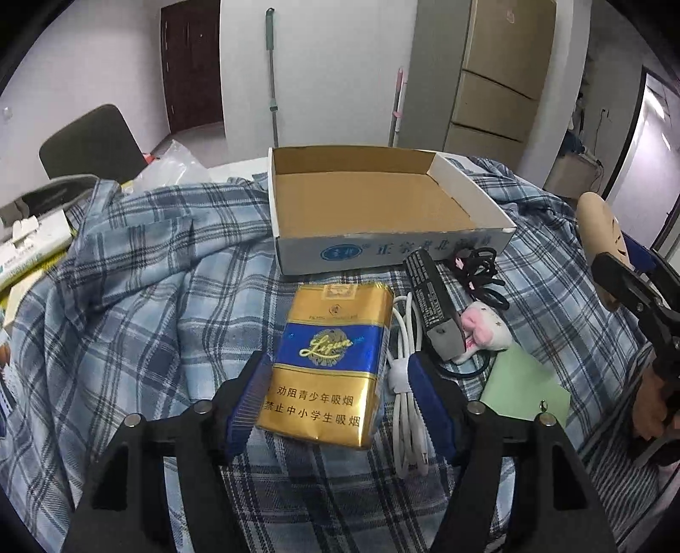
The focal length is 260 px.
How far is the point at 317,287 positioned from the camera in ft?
0.495

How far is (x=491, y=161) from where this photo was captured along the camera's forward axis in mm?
463

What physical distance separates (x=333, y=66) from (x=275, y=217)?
1259 millimetres

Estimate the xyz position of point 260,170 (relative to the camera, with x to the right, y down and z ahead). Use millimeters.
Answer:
(-115, -171, 343)

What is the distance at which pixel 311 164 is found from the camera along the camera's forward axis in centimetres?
31.0

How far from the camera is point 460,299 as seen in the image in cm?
20.7

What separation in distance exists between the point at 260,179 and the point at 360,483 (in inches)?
13.10

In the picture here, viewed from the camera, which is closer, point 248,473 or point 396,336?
point 248,473

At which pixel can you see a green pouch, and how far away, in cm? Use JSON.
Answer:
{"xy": [527, 391], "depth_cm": 14.4}

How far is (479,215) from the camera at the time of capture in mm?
275

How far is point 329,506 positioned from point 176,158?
1.290 feet

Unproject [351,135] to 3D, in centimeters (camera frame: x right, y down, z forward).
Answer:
(6.3, -82.3, 124.6)

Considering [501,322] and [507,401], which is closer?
[507,401]

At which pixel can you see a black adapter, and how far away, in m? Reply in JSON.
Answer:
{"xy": [429, 306], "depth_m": 0.143}

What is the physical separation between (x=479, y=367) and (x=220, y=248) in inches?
8.93

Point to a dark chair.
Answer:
(94, 145)

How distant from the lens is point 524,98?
72.3 centimetres

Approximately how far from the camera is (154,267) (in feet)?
0.575

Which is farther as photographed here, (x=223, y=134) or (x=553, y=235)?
(x=223, y=134)

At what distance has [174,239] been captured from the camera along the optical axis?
0.609 feet

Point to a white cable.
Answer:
(403, 382)

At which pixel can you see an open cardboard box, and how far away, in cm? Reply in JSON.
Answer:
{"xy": [383, 250], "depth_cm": 20.2}

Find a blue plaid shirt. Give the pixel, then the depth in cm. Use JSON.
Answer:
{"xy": [148, 297], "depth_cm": 16.4}
